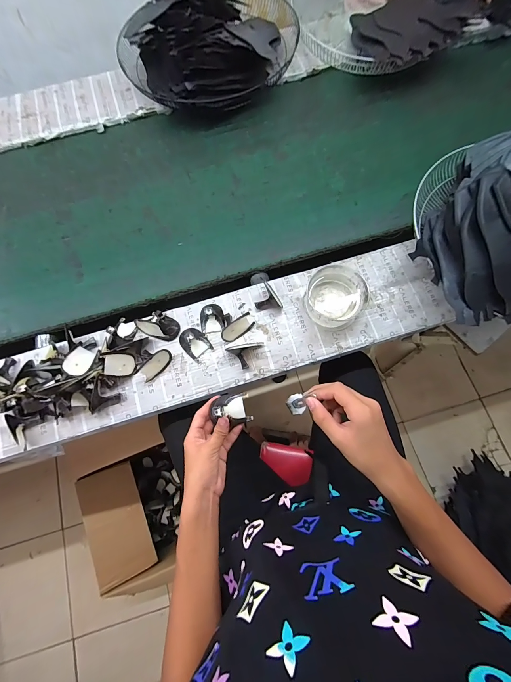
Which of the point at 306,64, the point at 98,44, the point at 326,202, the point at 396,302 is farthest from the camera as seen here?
the point at 98,44

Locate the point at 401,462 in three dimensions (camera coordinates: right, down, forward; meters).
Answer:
(0.180, 0.150, 0.346)

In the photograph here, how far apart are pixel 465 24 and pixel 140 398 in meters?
1.208

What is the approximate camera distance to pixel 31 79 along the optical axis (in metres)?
1.291

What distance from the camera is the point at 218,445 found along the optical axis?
1.428ft

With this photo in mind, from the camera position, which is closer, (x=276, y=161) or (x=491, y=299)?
(x=491, y=299)

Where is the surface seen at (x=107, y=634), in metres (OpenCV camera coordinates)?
(-0.626, 1.236, 1.184)

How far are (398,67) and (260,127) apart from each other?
0.378 m

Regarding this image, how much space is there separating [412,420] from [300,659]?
133.1 cm

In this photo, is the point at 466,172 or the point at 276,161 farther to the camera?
the point at 276,161

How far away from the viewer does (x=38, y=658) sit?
3.621 ft

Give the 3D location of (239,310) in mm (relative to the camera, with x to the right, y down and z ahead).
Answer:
(-34, -65, 596)

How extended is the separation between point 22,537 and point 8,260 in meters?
1.294

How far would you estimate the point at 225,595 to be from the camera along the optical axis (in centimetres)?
39.3

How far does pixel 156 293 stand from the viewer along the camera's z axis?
2.087 ft

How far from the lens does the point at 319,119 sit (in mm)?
782

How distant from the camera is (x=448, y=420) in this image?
1.319 metres

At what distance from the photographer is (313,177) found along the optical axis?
70.2cm

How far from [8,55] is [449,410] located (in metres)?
2.529

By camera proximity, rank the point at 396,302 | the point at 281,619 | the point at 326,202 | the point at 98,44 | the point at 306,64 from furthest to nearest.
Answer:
the point at 98,44, the point at 306,64, the point at 326,202, the point at 396,302, the point at 281,619

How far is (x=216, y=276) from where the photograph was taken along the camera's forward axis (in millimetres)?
639

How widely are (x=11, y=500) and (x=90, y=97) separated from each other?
5.325 feet

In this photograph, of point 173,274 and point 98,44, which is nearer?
point 173,274
